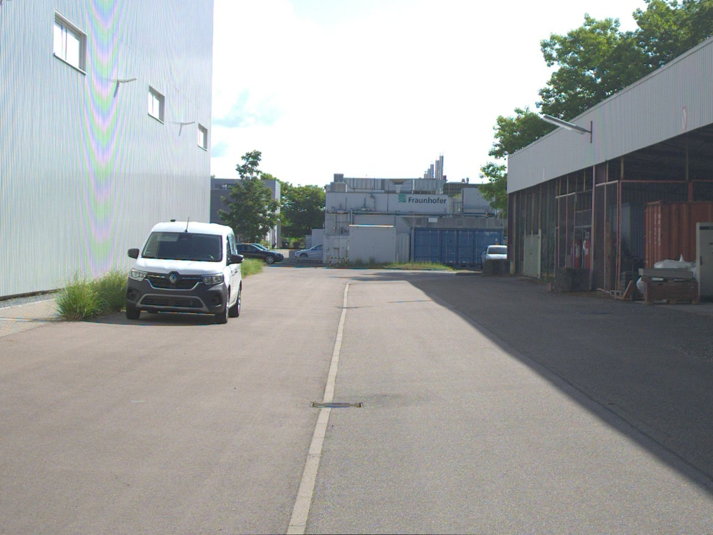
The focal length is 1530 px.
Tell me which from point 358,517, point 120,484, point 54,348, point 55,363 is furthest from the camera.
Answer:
point 54,348

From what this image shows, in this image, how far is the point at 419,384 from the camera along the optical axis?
16914 mm

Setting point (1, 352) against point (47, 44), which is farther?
point (47, 44)

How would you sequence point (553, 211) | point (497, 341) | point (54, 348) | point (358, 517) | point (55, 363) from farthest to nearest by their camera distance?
point (553, 211) → point (497, 341) → point (54, 348) → point (55, 363) → point (358, 517)

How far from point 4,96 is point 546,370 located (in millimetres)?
15088

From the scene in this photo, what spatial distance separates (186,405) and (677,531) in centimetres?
699

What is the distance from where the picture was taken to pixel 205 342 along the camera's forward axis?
73.3 ft

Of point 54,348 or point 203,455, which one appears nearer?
point 203,455

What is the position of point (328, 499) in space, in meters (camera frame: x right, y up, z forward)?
(-0.17, -1.41, 9.38)

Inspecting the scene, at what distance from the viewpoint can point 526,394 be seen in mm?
15556

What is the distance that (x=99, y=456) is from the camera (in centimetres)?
1073

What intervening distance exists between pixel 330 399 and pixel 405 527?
286 inches

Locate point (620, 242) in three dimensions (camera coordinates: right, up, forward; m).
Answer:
(7.72, 0.72, 44.61)

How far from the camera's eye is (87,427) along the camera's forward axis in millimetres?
12312

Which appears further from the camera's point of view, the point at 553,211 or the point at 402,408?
the point at 553,211

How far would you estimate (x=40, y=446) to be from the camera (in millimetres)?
11089

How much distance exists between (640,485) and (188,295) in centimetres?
1777

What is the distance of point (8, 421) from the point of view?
12388mm

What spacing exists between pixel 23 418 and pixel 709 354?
11.1 meters

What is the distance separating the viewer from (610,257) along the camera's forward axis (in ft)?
153

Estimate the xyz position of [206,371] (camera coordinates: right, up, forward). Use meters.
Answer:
(-1.75, -1.20, 17.87)

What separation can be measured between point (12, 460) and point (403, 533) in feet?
11.2

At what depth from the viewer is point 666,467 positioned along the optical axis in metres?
10.3
